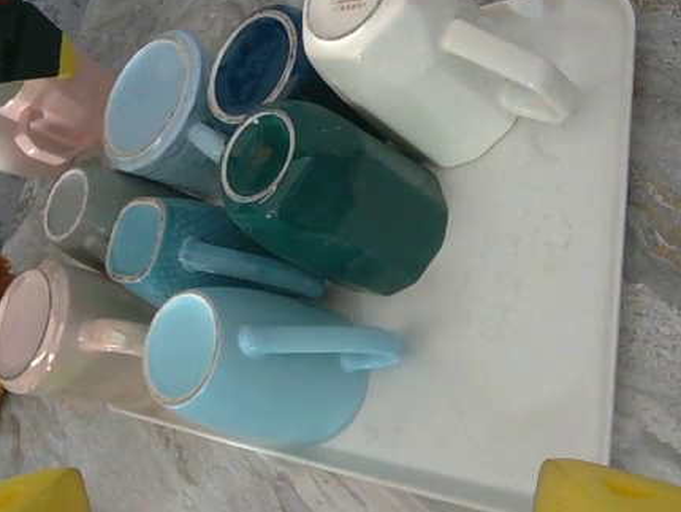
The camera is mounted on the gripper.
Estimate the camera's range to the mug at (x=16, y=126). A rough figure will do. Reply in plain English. The distance from the camera to the mug at (x=16, y=126) is 488 millimeters.
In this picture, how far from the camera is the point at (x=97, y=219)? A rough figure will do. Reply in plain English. The camera sees the point at (x=97, y=219) at a depth of 395 millimeters.
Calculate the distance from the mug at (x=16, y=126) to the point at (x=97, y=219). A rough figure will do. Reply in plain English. The mug at (x=16, y=126) and the point at (x=97, y=219) are 164 millimeters apart.
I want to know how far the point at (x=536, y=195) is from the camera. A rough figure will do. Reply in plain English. The distance between the camera and the point at (x=536, y=195) comes out to 322 millimeters.
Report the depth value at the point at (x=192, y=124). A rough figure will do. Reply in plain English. The distance from the camera to the point at (x=192, y=124) is 388 millimeters.
